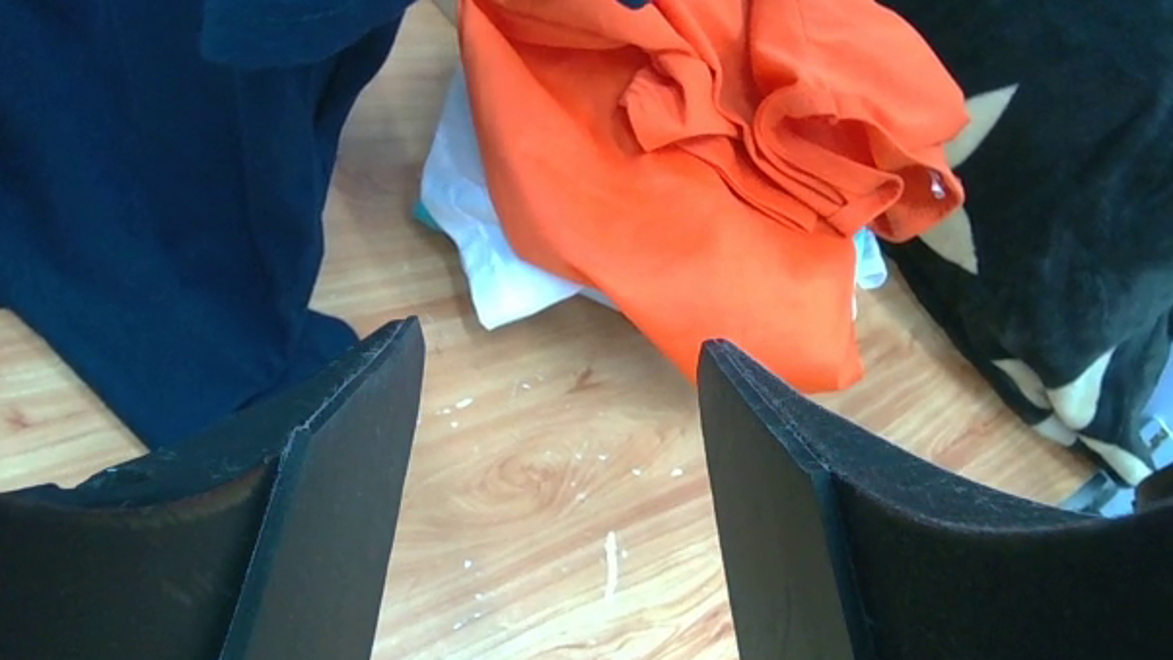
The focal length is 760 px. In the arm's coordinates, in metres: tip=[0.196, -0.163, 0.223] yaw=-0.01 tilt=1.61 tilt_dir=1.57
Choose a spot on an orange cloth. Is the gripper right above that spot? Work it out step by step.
Orange cloth: at (691, 150)
Spot straight below the gripper: (320, 636)
Offset right in the image ≈ 0.113 m
Offset up in the image ≈ 0.216 m
Image right, in the arm's axes = (cos(yaw), sin(yaw)) = (cos(-0.01), sin(-0.01)) = (1.000, -0.010)
Image up, in the arm's axes = (-sin(yaw), cos(yaw)) = (0.010, 1.000)
Move = offset right * image right + offset up * image up = 0.113 * (1.000, -0.010) + 0.216 * (0.010, 1.000) = (0.115, 0.215) m
Goal = tip + move = (0.196, -0.163) + (0.115, 0.215) = (0.311, 0.052) m
Distance to move = sqrt(0.115^2 + 0.215^2) = 0.244 m
Lined up (within 0.02 m)? 0.244 >= 0.02, so no
